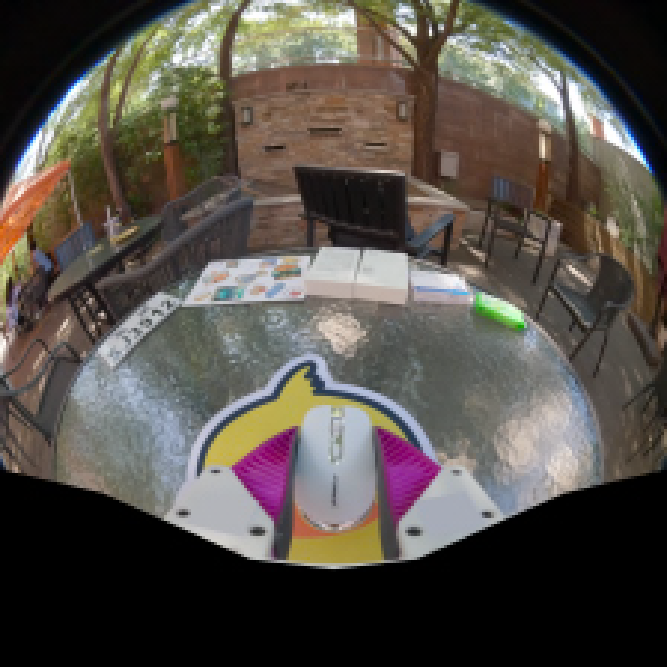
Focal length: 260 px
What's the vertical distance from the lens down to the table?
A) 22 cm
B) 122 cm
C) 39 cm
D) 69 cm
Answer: A
